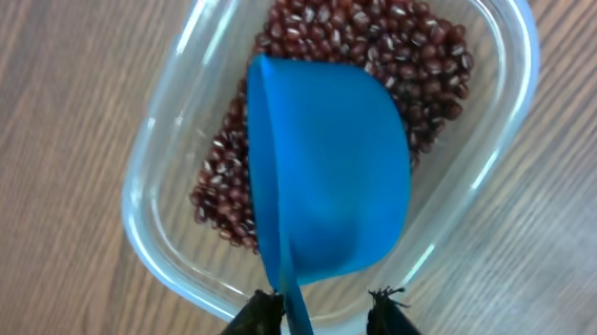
lateral delta fingertips to the bowl seen at [209, 271]
Left: 7.7 centimeters.
how far do I still have to push forward to be even with the bowl seen at [209, 271]
10.4 centimeters.
